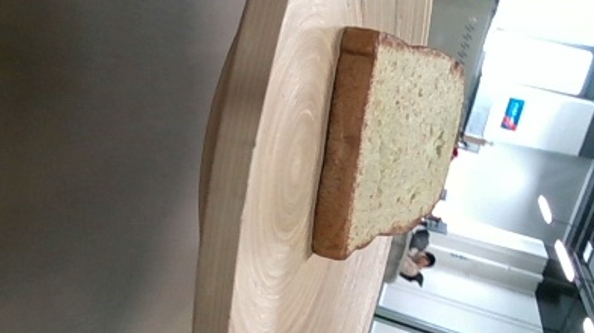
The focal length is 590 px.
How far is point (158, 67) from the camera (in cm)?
31.7
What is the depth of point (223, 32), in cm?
38.6
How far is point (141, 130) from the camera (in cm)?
32.0
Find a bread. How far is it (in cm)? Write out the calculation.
Location: (391, 143)
Endpoints: (375, 238), (406, 42)
Span in pixels = √((406 - 375)² + (238 - 42)²) = 198 px
Actual span ≈ 8.5 cm
Distance from the camera = focal length × actual span / span in pixels = 590 × 8.5 / 198 = 25.3 cm
